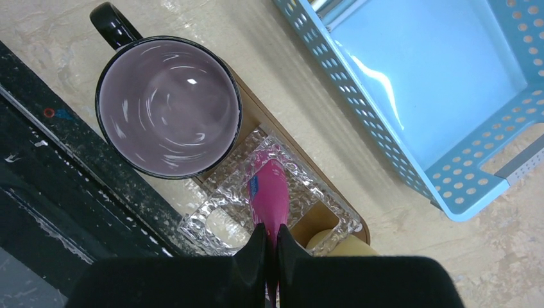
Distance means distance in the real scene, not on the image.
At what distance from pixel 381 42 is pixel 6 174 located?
401mm

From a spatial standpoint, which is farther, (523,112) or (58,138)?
(523,112)

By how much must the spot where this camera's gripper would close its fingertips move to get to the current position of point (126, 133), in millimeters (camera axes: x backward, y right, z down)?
(-43, -101, -52)

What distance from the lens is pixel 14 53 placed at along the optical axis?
252 mm

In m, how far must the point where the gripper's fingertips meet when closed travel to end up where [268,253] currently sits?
0.032

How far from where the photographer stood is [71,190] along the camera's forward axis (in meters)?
0.282

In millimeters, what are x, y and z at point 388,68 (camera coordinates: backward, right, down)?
(-303, 122, -97)

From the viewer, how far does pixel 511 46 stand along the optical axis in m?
0.315

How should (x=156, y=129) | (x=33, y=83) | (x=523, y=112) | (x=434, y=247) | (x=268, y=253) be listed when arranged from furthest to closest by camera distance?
(x=434, y=247) > (x=523, y=112) > (x=33, y=83) > (x=156, y=129) > (x=268, y=253)

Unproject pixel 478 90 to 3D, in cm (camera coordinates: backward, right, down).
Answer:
(-32.3, 23.7, -7.9)

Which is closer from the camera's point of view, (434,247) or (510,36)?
(510,36)

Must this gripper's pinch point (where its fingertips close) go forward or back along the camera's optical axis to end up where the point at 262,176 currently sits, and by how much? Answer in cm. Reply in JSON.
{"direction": "forward", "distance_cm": 3.6}

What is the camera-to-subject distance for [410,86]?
310 mm

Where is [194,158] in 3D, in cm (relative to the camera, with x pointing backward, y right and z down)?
(-19.8, -5.8, 0.1)

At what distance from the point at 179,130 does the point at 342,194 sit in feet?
0.605

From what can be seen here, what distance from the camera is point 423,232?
1.173 ft

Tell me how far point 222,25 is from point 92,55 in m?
0.126

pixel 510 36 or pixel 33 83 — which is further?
pixel 510 36

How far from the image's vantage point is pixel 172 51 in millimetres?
185

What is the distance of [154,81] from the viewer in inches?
9.10

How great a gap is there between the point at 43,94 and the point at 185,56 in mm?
176

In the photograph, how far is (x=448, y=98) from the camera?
1.050ft

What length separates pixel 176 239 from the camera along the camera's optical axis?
12.50 inches

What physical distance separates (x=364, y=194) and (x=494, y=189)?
0.411ft

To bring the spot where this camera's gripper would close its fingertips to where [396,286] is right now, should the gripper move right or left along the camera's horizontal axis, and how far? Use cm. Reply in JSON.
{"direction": "right", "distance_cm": 1.6}

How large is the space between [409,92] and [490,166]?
0.129 metres

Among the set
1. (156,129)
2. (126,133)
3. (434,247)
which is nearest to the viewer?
(126,133)
